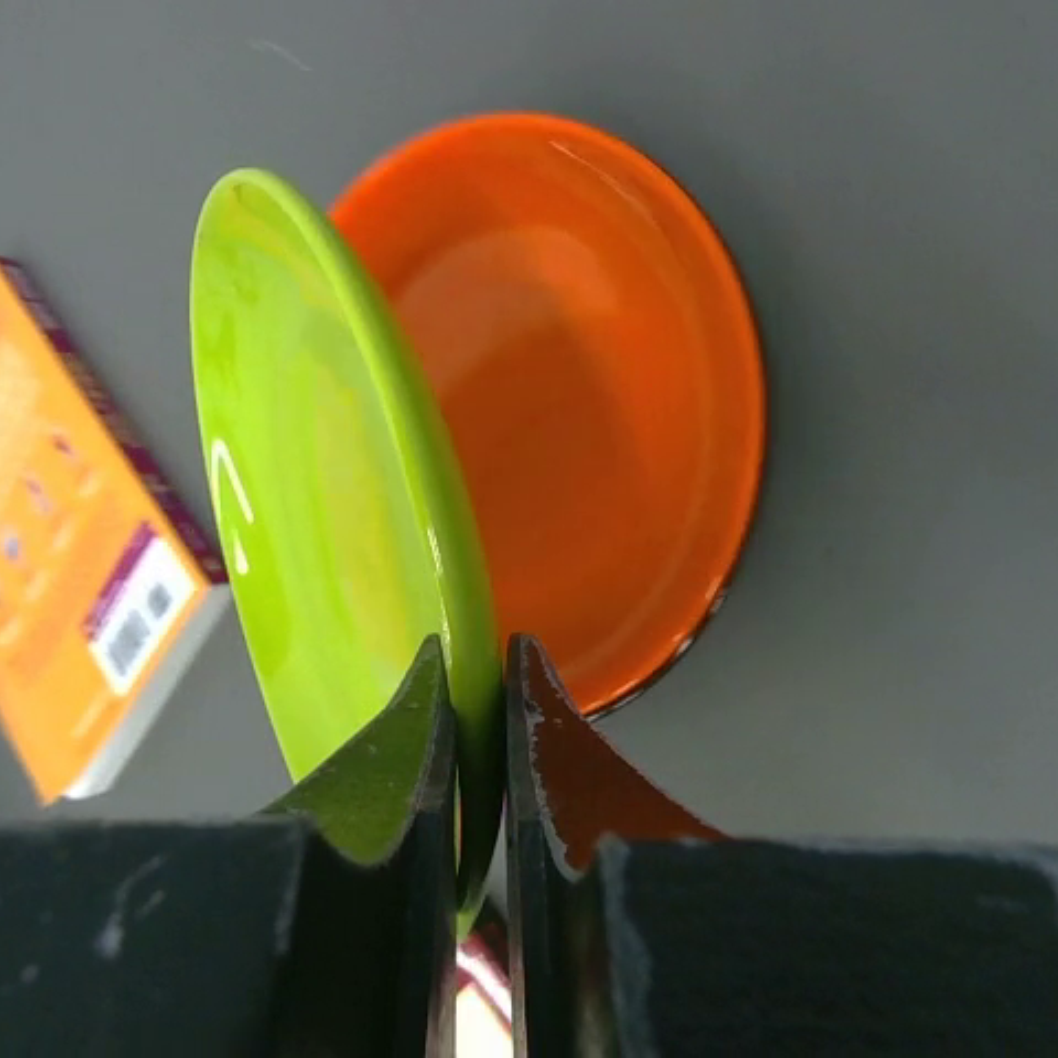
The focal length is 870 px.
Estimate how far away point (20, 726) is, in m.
0.353
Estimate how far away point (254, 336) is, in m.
0.204
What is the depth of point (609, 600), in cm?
21.0
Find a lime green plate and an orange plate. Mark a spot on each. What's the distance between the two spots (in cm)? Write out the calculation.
Lime green plate: pixel (347, 530), depth ≈ 20.5 cm
Orange plate: pixel (567, 296), depth ≈ 21.6 cm
Offset across the image ≈ 7.9 cm
Depth offset = 21.6 − 20.5 = 1.1 cm
Straight-line distance = √(offset across the image² + depth offset²) = √(7.9² + 1.1²) = 8.0 cm
